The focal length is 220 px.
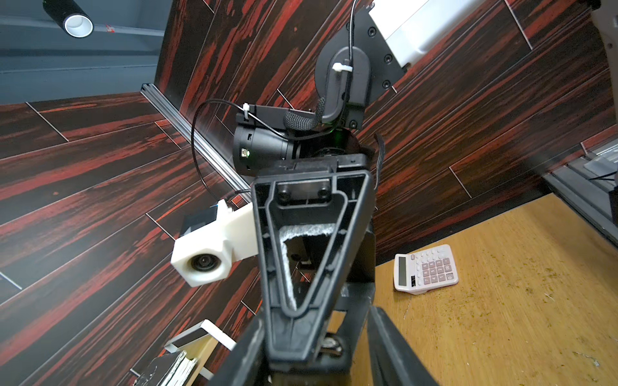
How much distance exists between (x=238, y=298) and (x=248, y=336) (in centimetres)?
61.9

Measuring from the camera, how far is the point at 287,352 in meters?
0.075

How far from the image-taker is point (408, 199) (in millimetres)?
617

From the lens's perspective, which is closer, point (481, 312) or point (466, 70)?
point (481, 312)

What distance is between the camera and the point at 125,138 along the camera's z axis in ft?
2.022

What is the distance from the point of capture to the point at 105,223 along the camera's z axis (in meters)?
0.492

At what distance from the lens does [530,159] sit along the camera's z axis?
0.490 metres

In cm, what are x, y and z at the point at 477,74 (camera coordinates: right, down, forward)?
(32.6, -23.1, 44.1)

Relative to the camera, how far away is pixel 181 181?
67.2 centimetres

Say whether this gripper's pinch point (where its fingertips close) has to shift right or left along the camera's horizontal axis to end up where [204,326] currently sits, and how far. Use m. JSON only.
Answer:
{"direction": "left", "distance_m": 0.168}

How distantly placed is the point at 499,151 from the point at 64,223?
953 mm

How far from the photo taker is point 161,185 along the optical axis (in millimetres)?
623

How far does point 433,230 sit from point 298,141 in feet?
1.919

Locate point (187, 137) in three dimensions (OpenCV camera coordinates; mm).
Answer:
(-455, -191, 759)

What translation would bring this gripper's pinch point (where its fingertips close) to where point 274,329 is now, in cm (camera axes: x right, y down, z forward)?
(-1.6, -0.3, -1.4)

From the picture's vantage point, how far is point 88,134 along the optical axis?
1.827 feet

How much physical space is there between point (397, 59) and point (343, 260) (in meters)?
0.149

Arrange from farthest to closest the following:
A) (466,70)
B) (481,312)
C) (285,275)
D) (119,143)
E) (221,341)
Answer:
1. (119,143)
2. (466,70)
3. (481,312)
4. (221,341)
5. (285,275)

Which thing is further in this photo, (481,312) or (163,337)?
(163,337)

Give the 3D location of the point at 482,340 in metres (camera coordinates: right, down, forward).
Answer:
(0.284, 0.234, 0.372)

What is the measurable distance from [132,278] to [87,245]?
0.107 metres

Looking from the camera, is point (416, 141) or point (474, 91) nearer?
point (474, 91)

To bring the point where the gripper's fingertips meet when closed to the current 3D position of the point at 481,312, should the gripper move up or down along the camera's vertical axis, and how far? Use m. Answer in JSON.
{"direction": "down", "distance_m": 0.154}

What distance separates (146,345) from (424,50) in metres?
0.647

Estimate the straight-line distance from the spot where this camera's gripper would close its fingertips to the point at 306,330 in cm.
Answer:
1.8

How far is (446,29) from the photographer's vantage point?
6.79 inches

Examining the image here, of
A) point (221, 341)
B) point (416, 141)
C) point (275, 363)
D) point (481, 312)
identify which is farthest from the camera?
point (416, 141)
